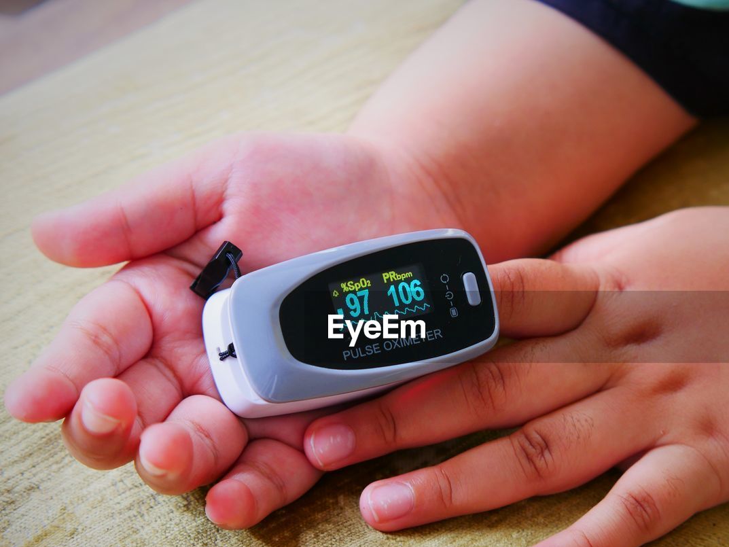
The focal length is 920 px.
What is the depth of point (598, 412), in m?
0.212
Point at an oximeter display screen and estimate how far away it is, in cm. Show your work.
Location: (393, 297)
Edge pixels: (282, 329), (489, 287)
Span in the image = √((489 - 282)² + (329 - 287)²) = 211 px
True span ≈ 4.3 cm
Depth = focal length × true span / span in the image = 920 × 4.3 / 211 = 18.7 cm
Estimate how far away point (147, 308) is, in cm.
19.9
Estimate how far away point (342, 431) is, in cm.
19.6
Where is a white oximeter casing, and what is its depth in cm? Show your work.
Location: (351, 291)
Edge pixels: (210, 361), (490, 280)
Span in the image = √((490 - 210)² + (361 - 280)²) = 291 px
True span ≈ 5.9 cm
Depth = focal length × true span / span in the image = 920 × 5.9 / 291 = 18.7 cm
